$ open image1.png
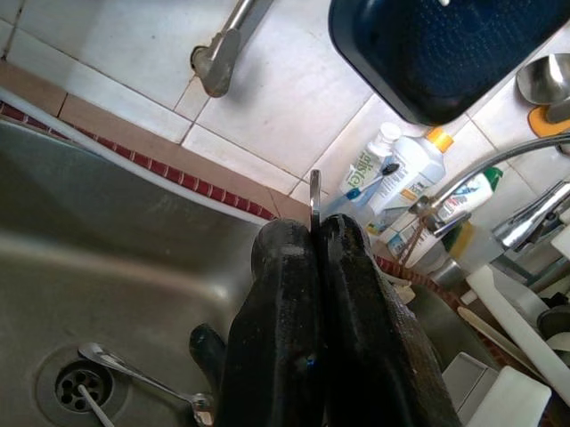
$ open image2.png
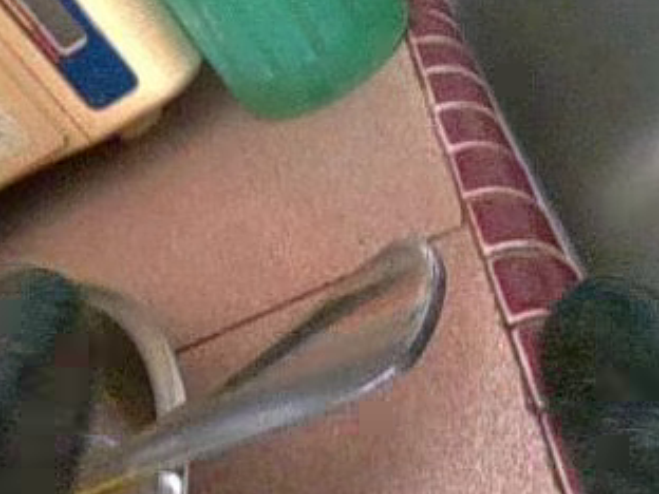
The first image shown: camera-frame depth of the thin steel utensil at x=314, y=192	0.11 m
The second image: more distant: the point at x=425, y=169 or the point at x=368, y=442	the point at x=425, y=169
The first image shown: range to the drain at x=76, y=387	0.33 m
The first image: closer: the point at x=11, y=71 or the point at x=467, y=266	the point at x=11, y=71
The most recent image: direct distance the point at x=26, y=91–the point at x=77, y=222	0.05 m
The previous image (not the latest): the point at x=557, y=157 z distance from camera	0.71 m
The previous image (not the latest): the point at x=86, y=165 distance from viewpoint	0.34 m
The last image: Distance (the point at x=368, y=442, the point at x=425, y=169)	0.07 m
